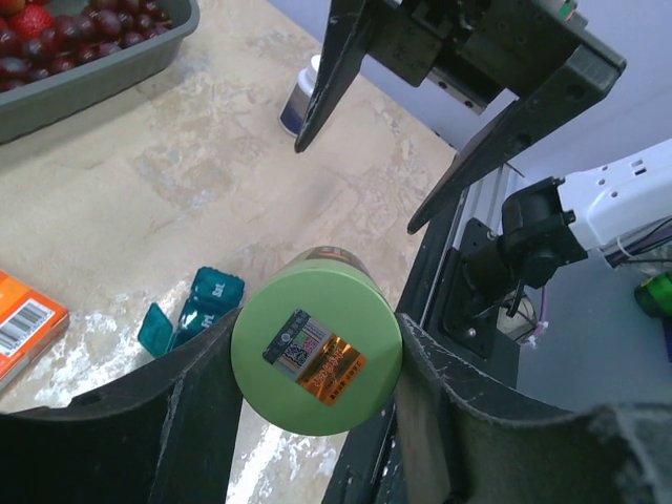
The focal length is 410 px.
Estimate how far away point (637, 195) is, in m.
0.346
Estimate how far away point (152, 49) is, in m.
0.372
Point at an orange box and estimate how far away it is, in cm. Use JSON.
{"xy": [34, 319], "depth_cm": 25.8}
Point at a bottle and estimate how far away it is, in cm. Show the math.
Pixel: (292, 114)
Edges: (286, 131), (311, 57)
Apparent size = sqrt((311 - 286)^2 + (131 - 57)^2) = 78 px
Actual size: about 8.8 cm
Depth = focal length * actual size / apparent size = 410 * 8.8 / 78 = 46.3 cm
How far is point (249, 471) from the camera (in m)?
0.296
